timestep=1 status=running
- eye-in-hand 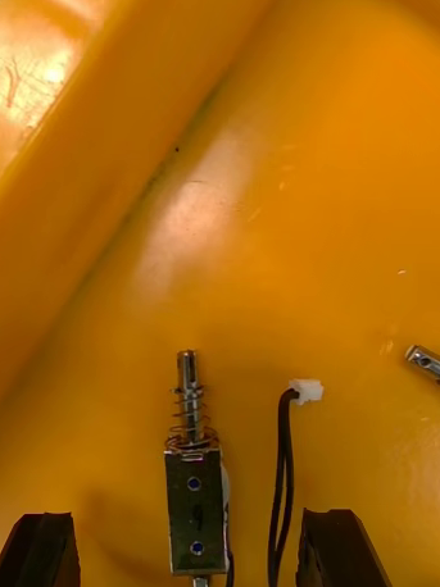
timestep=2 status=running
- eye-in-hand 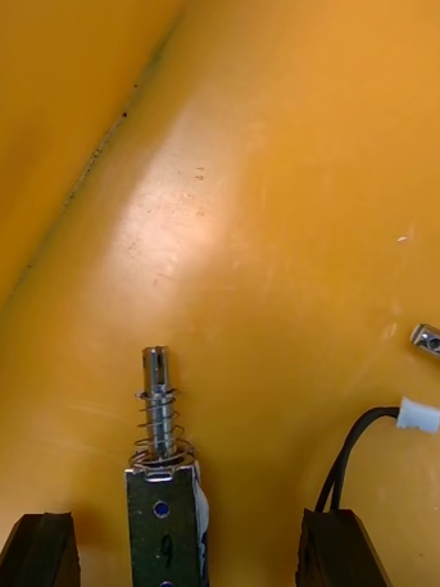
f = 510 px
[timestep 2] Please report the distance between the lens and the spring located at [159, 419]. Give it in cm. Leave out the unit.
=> 10.7
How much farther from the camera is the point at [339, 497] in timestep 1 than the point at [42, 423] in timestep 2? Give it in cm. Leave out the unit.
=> 2.6
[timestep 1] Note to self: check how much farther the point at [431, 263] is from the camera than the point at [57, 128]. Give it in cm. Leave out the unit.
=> 6.6
